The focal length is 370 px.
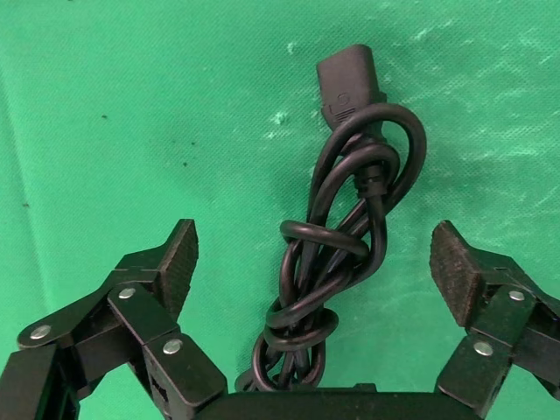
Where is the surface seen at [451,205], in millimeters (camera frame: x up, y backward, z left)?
(2, -171, -79)

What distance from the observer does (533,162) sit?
156 millimetres

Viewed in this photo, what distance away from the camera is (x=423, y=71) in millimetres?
151

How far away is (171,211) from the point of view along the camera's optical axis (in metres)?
0.202

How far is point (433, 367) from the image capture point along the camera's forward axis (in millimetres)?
201

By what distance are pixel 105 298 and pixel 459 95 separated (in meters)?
0.149

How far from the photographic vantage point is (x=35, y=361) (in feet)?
0.283

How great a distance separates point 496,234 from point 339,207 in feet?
0.237

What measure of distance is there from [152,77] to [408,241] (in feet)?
0.475

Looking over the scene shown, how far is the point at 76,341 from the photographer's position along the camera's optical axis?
0.097 m

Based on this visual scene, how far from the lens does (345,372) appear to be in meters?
0.213

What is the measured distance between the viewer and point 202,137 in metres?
0.184

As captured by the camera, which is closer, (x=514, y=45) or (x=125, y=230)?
(x=514, y=45)

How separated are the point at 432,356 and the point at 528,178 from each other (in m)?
0.103

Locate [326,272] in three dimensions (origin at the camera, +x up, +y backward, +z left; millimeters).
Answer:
(-26, -153, -19)

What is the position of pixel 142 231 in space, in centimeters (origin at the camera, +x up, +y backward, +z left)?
(-1.2, -21.0, 7.7)

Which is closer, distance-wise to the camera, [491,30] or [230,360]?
[491,30]

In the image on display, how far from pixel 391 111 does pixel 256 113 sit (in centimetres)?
6.4

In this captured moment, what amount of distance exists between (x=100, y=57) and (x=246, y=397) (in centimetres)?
16.9

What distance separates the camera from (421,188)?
17.1cm
